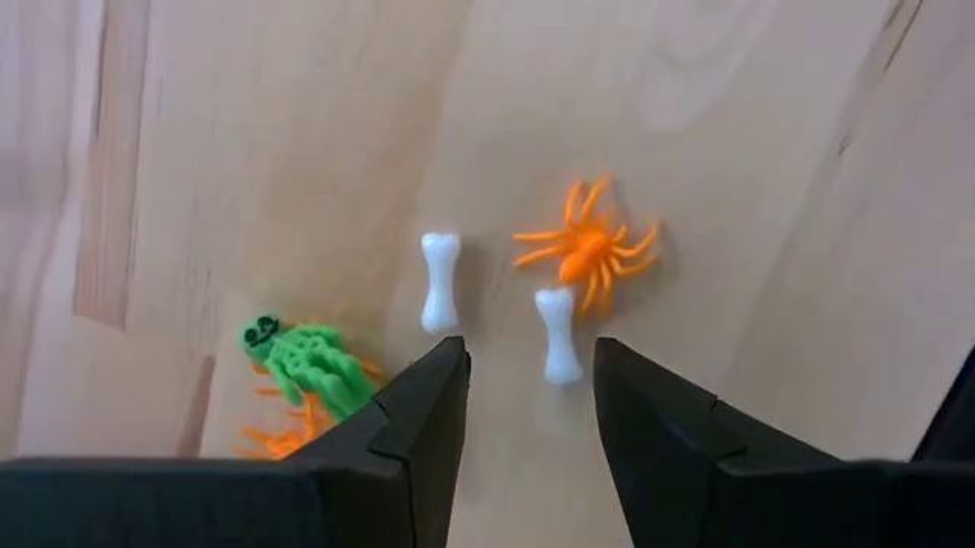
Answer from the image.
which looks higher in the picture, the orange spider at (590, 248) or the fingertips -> the orange spider at (590, 248)
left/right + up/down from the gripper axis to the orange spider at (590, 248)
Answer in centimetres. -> right by 1.4 centimetres, up by 2.2 centimetres
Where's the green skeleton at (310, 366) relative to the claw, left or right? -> left
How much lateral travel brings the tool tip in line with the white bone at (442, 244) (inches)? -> left by 0.9 inches
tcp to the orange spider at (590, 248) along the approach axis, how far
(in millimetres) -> 17 millimetres
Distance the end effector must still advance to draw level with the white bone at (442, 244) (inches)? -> 0.8 inches
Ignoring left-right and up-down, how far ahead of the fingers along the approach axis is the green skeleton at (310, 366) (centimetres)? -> 0.7 centimetres
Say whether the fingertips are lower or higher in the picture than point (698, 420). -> higher
